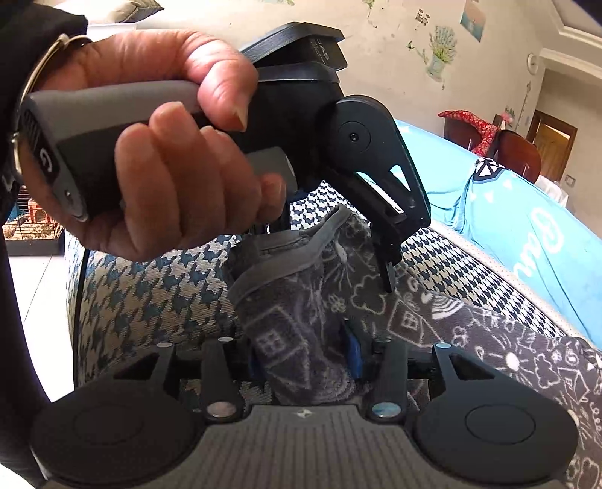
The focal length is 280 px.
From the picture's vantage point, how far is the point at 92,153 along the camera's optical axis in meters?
0.06

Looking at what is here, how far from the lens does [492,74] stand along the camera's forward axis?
1605 millimetres

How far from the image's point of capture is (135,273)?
0.17 m

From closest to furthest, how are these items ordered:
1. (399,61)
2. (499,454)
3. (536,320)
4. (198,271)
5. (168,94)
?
(499,454) < (168,94) < (198,271) < (536,320) < (399,61)

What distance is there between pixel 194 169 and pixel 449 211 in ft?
1.61

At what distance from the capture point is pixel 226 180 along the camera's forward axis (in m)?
0.10

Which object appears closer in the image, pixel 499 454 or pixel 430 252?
pixel 499 454

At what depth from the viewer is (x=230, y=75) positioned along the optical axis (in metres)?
0.08

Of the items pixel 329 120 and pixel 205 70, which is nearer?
pixel 205 70

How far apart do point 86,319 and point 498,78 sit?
2.96 meters

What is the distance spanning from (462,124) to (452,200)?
1.39 m

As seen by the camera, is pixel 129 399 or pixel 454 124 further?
pixel 454 124

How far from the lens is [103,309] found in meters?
0.14

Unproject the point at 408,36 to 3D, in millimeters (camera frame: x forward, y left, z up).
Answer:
(1241, -662, 1412)

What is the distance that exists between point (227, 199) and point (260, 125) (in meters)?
0.04

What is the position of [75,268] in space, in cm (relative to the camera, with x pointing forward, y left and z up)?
(17.4, 18.6, -0.5)

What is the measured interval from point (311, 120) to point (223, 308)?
12.4 centimetres

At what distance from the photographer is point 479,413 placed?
0.05m

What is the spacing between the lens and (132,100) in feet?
0.21

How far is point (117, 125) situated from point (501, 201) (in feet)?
1.75

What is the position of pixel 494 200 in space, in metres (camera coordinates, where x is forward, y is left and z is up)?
(0.409, -0.343, 0.109)

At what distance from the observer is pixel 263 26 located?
99.9cm

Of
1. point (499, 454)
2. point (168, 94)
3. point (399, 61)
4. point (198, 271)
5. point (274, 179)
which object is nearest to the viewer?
point (499, 454)
